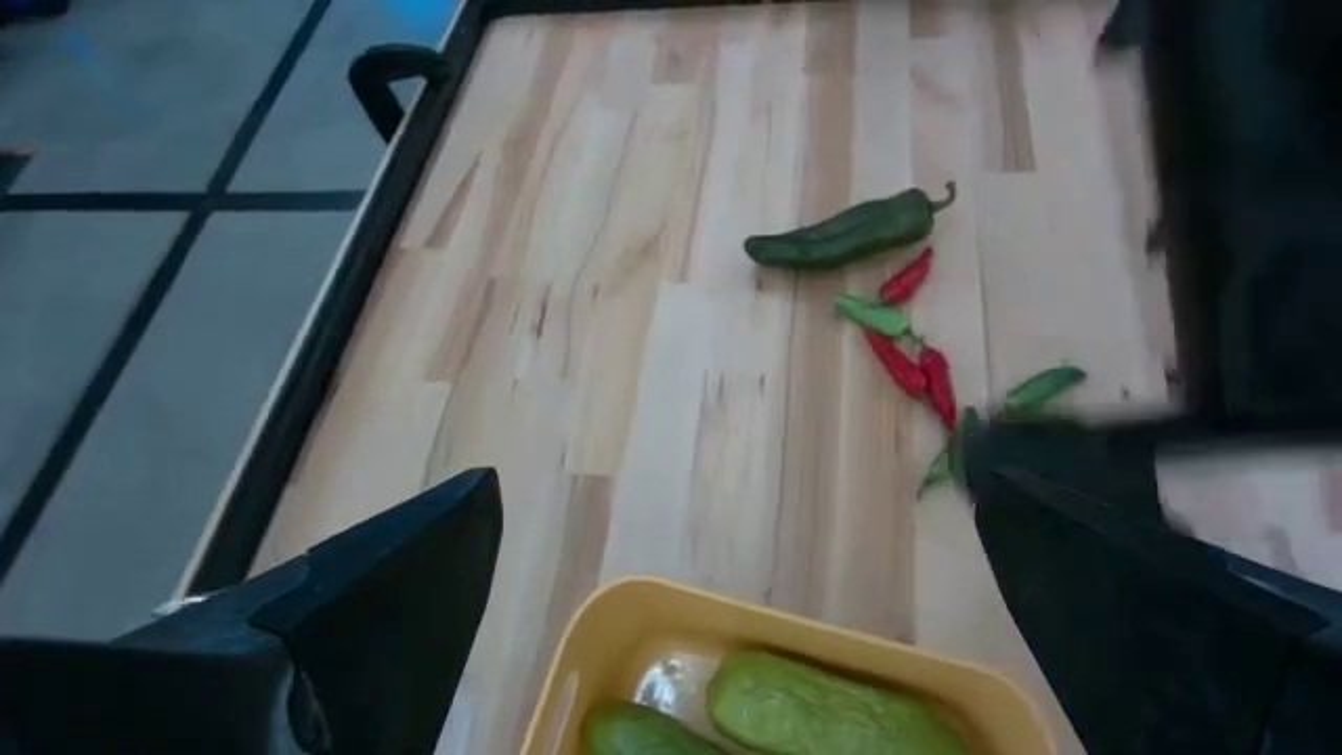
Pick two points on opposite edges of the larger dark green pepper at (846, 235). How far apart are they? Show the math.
Actual size ≈ 15.0 cm
Edge pixels: (757, 263), (950, 204)
Size in the image = √((950 − 757)² + (263 − 204)²) = 202 px
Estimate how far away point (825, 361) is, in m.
0.44
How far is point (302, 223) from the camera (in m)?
1.86
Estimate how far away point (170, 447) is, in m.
1.56
